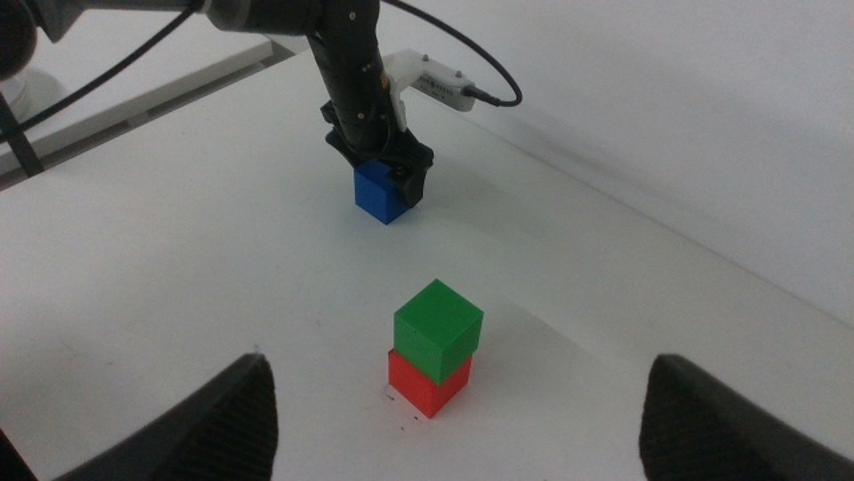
Would the green cube at (437, 319) make it through a 3.5 cm-wide passage? Reply YES or NO. NO
what's the real distance the blue cube at (378, 195) to the red cube at (429, 394)
(Unit: centimeters) Number only. 23.1
Depth-wise, the blue cube at (378, 195) or the red cube at (429, 394): which comes first? red cube
